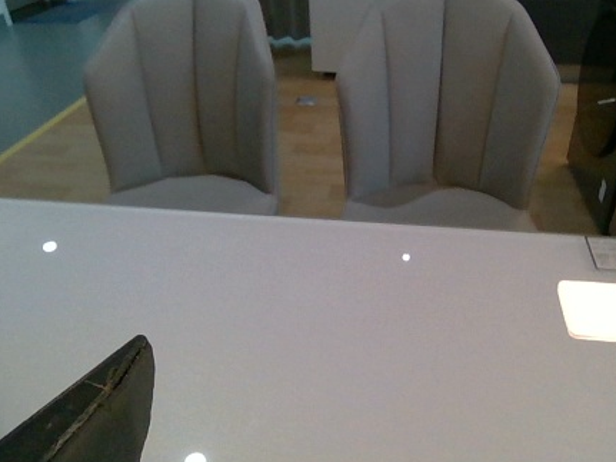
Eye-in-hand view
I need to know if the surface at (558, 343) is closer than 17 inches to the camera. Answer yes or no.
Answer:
No
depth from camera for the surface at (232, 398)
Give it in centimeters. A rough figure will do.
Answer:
55 centimeters
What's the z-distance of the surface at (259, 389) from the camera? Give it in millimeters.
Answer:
558 millimeters
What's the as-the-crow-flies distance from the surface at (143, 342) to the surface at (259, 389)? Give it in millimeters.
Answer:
477 millimeters
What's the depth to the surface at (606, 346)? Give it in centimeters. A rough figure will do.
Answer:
59 centimeters
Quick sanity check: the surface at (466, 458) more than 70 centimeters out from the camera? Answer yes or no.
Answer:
No
